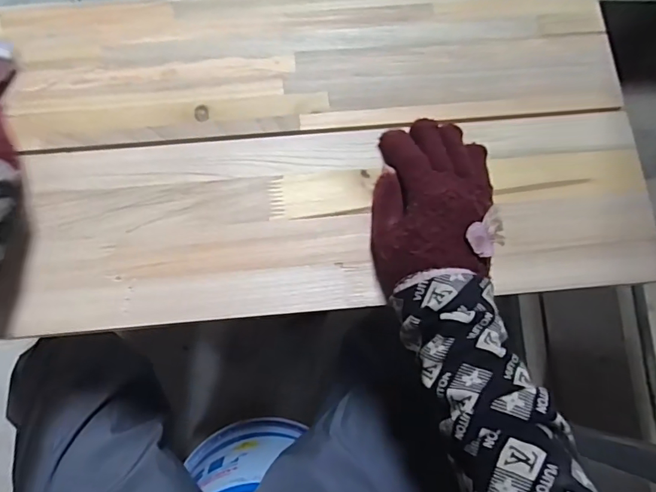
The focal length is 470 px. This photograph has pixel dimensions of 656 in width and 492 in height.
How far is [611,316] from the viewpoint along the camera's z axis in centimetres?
56.7

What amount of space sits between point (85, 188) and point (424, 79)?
32.3 centimetres

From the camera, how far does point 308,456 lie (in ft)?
1.424

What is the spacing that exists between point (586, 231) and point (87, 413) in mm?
506

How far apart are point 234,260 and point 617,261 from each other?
320 millimetres

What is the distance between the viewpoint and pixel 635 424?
1.770 feet

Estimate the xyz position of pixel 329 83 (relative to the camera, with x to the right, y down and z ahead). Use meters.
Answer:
(0.001, -0.150, 0.431)

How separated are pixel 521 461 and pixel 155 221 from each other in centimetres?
32.0

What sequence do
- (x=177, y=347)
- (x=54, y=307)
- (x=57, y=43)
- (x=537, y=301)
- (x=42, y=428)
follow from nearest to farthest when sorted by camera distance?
(x=54, y=307) < (x=57, y=43) < (x=42, y=428) < (x=537, y=301) < (x=177, y=347)

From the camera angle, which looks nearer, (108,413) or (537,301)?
(108,413)

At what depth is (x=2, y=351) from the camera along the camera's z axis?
2.571ft

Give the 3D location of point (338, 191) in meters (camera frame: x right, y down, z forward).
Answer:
(0.008, -0.048, 0.413)

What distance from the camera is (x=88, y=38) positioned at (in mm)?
412

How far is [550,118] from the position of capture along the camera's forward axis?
17.57 inches

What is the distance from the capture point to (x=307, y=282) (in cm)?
39.7

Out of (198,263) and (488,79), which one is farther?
(488,79)

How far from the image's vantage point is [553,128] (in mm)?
444

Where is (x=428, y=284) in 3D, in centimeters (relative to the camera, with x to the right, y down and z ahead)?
(7.2, 2.7, 34.6)

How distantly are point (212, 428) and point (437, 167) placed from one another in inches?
24.46

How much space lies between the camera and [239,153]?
40.7 cm

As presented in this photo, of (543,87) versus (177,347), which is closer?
(543,87)

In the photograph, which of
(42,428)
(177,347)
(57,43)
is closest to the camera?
(57,43)

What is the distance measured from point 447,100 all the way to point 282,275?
22.1 cm
